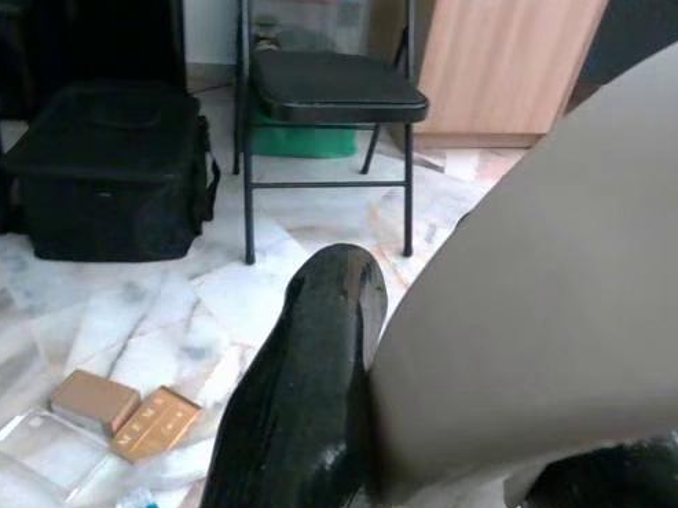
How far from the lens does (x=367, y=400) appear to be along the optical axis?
0.220ft

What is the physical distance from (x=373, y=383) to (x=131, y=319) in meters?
1.12

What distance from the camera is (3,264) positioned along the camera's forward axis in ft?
3.83

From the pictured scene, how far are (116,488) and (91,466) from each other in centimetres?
5.9

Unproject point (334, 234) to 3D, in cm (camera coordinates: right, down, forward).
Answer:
(-1.1, -5.1, 140.5)

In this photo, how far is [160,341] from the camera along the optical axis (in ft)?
3.50

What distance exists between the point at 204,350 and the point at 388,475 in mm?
1044

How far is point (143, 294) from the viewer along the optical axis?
45.56 inches

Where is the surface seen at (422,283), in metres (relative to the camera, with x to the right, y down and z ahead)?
(0.010, 0.004, 0.069)

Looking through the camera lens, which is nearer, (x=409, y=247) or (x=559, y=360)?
(x=559, y=360)

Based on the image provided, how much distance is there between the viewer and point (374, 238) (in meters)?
1.41

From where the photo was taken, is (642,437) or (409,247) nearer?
(642,437)

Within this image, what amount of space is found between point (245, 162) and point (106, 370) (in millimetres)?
520

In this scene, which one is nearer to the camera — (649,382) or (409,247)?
(649,382)

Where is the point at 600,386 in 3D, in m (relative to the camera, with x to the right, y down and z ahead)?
(0.027, 0.014, 0.056)

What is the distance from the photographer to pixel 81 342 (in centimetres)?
103.6

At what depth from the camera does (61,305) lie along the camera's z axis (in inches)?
43.28

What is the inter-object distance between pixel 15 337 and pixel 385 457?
1149 millimetres

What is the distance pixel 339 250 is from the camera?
0.316ft

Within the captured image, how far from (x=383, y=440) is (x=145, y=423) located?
0.94 m

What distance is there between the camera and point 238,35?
1195 millimetres
